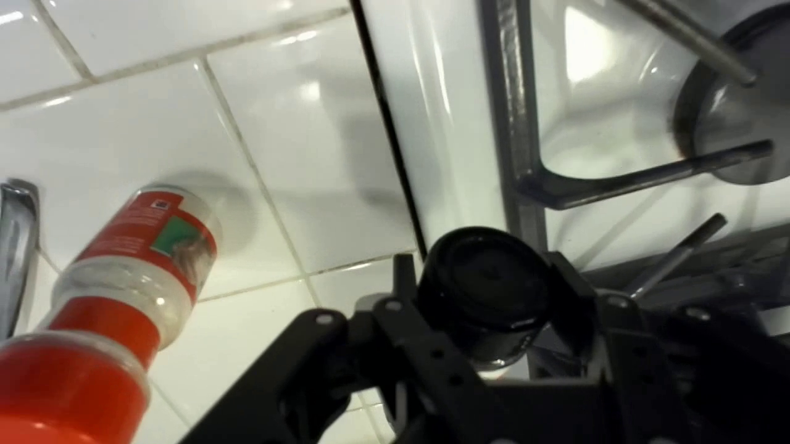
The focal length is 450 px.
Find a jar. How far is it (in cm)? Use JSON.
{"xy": [487, 274], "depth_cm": 15.3}
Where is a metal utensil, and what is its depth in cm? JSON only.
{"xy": [17, 246], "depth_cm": 20.5}
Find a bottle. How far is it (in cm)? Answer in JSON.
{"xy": [139, 246], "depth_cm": 16.1}
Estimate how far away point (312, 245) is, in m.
0.218
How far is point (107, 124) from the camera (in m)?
0.180
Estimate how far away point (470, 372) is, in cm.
9.0
